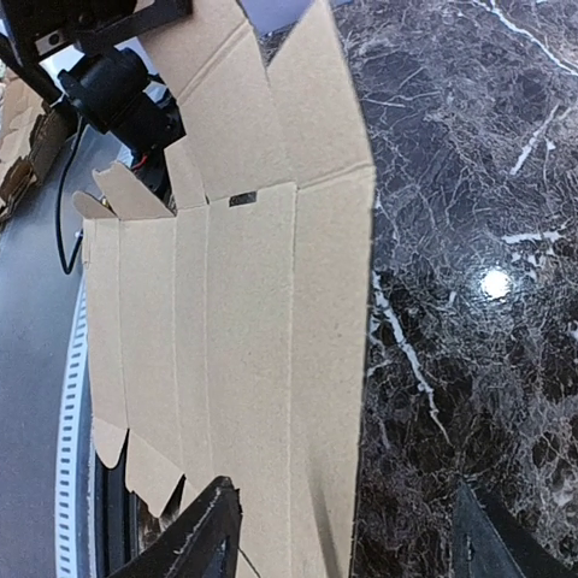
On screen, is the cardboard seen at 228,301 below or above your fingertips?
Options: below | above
above
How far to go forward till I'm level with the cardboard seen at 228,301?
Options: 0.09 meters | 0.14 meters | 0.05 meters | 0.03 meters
0.09 meters
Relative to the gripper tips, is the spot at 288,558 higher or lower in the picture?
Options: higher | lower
lower
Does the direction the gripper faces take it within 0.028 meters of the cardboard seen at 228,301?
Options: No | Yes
No
